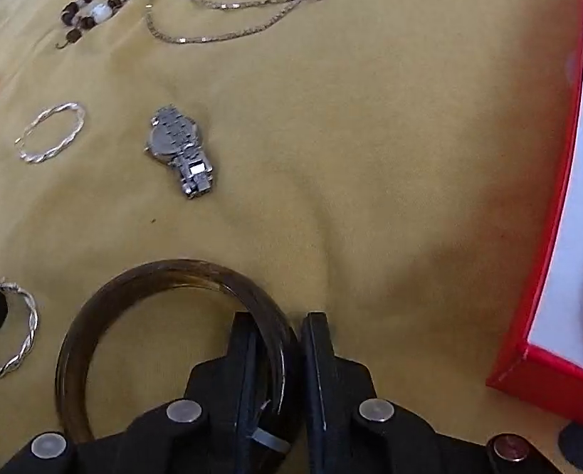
Of the two, the point at (495, 370) and the point at (350, 48), which one is farther back? Return JSON.
Answer: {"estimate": "point at (350, 48)"}
Need depth of the point at (302, 371) from the camera. In centimetres, please. Return JSON.
Answer: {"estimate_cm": 10.3}
For this image, determine the depth of the point at (455, 129). In centimetres, please. Return JSON.
Answer: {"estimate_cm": 13.4}
